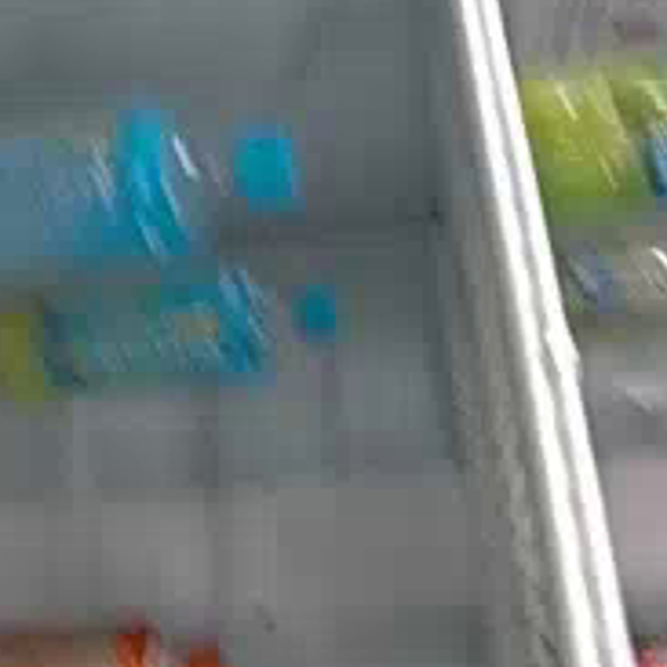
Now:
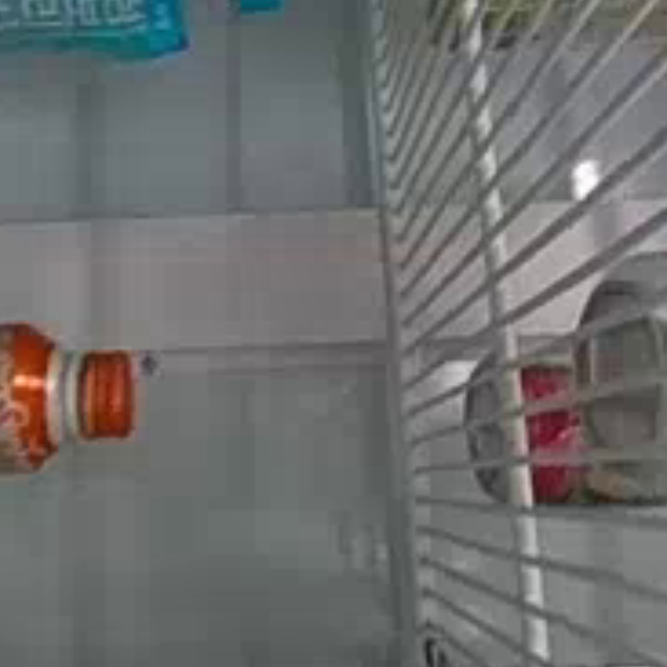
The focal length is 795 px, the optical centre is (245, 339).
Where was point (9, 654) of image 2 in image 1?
out of view
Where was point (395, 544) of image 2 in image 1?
out of view
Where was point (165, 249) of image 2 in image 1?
[277, 516]
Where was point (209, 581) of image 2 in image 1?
out of view
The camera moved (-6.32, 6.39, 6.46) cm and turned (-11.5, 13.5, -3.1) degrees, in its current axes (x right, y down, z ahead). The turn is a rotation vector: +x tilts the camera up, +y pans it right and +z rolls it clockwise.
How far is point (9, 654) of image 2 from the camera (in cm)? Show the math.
In image 1: out of view, so can't triangulate
Estimated depth ≈ 45.7 cm
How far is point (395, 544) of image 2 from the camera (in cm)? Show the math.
In image 1: out of view, so can't triangulate
Estimated depth ≈ 47.2 cm
